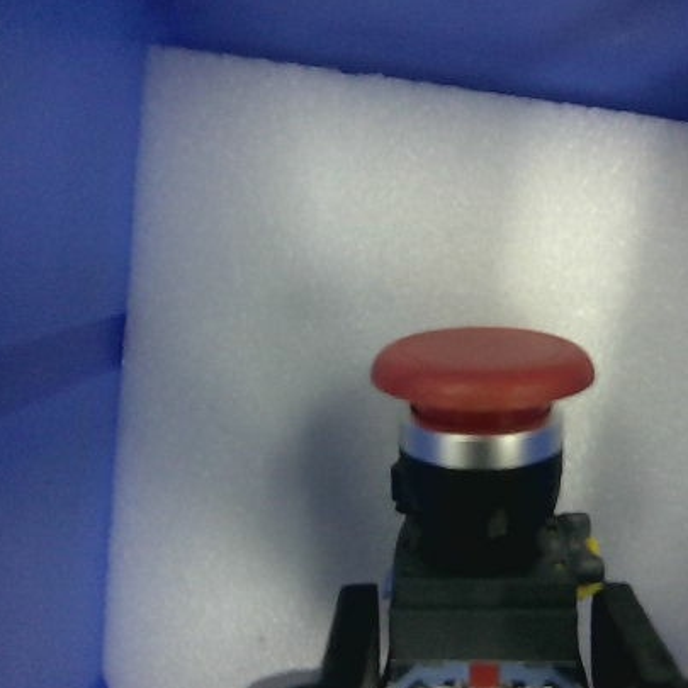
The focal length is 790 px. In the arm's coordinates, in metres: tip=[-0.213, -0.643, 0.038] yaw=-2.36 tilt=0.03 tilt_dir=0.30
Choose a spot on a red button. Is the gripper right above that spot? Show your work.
Red button: pixel (484, 366)
Spot straight below the gripper: (484, 630)
Gap right in the image ≈ 0.000 m
Gap up in the image ≈ 0.057 m
Image right, in the arm's axes = (cos(yaw), sin(yaw)) = (cos(-2.36), sin(-2.36)) = (-0.710, -0.704)
Image up, in the arm's axes = (-sin(yaw), cos(yaw)) = (0.704, -0.710)
Move = gap right · image right + gap up · image up = 0.000 · (-0.710, -0.704) + 0.057 · (0.704, -0.710) = (0.040, -0.040) m
New position = tip + move = (-0.213, -0.643) + (0.040, -0.040) = (-0.173, -0.683) m
Distance to move = √(0.040² + (-0.040)²) = 0.057 m
Lined up (within 0.02 m)? 0.057 ≥ 0.02, so no
